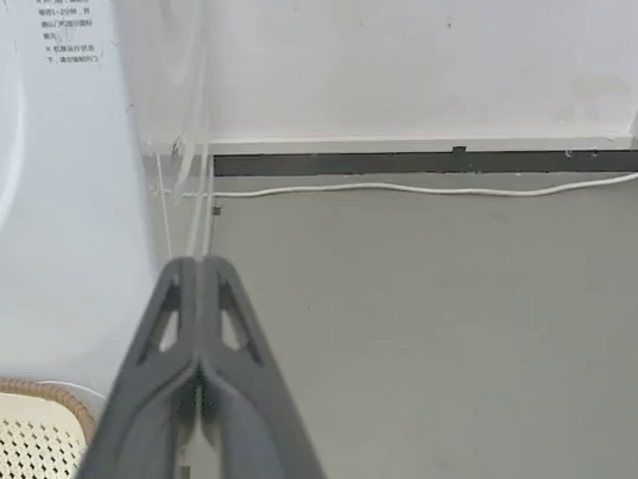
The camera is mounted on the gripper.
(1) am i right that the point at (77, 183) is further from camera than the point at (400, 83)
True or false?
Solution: false
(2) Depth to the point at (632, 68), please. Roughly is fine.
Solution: 37 inches
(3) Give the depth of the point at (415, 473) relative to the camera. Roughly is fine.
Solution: 25 inches
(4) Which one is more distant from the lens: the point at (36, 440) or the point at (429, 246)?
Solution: the point at (429, 246)
